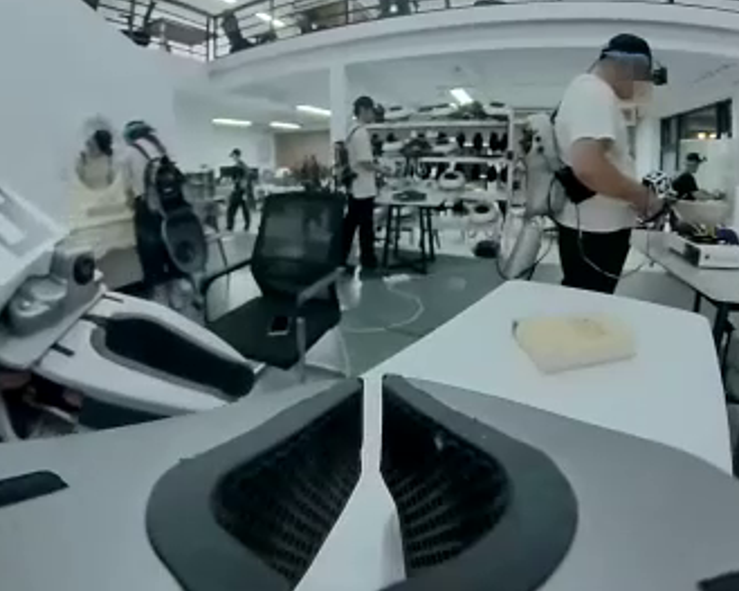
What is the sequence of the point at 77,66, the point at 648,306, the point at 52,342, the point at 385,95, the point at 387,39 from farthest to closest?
the point at 385,95
the point at 387,39
the point at 77,66
the point at 648,306
the point at 52,342

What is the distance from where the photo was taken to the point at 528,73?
10.002 ft

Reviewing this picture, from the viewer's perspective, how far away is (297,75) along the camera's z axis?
3.808 metres

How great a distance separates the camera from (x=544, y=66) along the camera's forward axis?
2840 mm

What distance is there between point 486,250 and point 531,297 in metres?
2.937

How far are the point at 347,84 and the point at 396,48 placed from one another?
0.818m

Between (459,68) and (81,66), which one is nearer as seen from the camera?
(81,66)

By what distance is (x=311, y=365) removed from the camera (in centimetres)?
189.6

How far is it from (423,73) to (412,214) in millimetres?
1704

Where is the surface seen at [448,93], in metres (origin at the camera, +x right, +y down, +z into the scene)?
(1.012, -2.479, 3.686)

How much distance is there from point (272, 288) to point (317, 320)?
1.011 ft

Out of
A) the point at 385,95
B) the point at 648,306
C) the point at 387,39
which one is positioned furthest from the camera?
the point at 385,95

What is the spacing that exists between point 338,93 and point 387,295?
2.637m

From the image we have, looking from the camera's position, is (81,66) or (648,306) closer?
(648,306)

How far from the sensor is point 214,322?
1437mm

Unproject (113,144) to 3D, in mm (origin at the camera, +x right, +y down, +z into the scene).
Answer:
(-2185, -1168, 2259)

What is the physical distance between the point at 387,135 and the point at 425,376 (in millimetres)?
3849

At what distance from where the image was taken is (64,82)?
1.738m

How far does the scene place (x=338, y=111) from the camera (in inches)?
147.97

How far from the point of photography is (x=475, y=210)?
3.710 m

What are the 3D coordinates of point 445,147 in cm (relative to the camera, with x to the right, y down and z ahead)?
(90.4, -168.7, 362.6)

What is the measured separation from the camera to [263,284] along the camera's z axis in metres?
1.641

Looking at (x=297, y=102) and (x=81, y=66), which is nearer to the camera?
(x=81, y=66)
